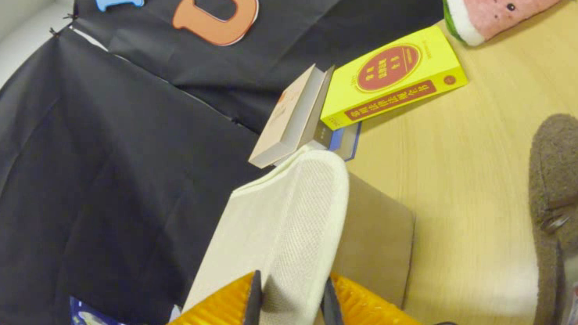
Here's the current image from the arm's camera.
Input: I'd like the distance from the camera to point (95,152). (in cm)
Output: The distance from the camera to point (95,152) is 86.5cm.
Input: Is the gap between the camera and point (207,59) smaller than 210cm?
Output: yes
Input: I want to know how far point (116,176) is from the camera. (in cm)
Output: From the viewpoint of this photo, point (116,176) is 89.7cm away.
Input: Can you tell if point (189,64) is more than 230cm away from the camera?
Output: no
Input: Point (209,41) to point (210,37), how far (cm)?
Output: Point (209,41) and point (210,37) sit about 2.1cm from each other.
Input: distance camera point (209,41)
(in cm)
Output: Along the camera's viewing axis, point (209,41) is 81.5cm out.
